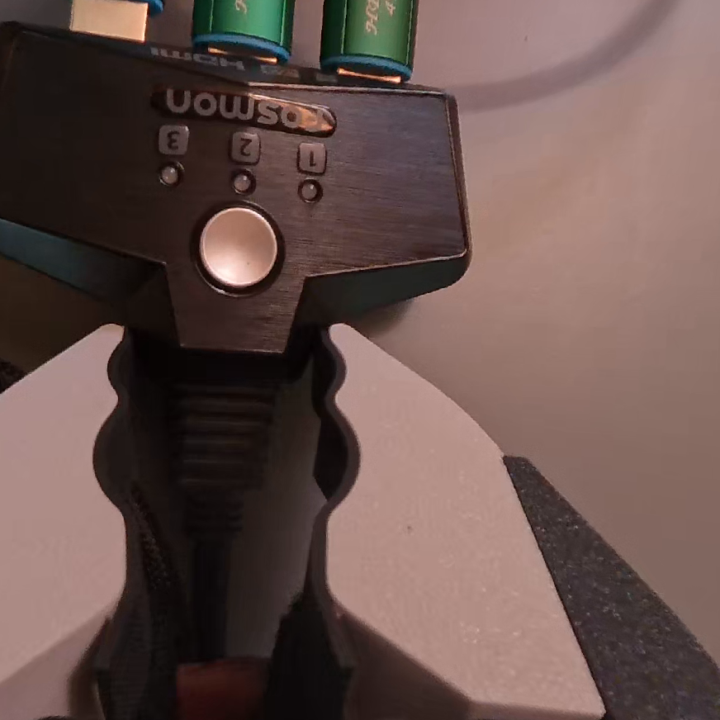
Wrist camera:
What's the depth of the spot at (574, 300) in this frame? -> Approximately 0.169m
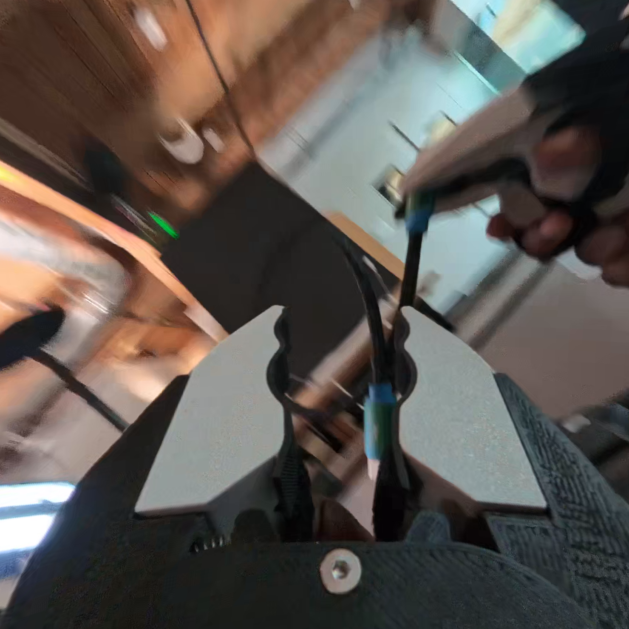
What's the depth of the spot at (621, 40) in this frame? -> Approximately 0.115m
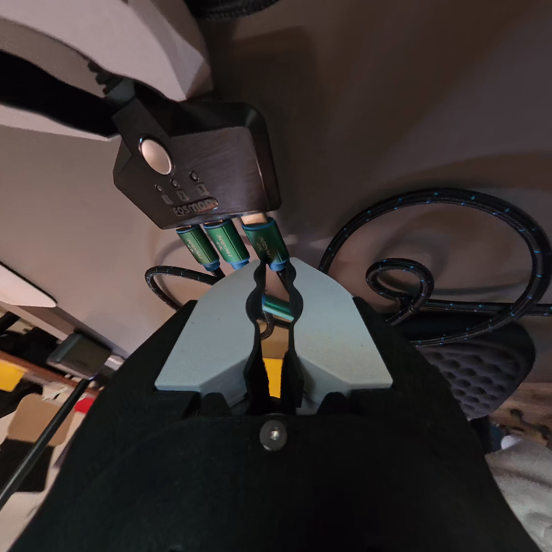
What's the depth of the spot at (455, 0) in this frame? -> Approximately 0.069m
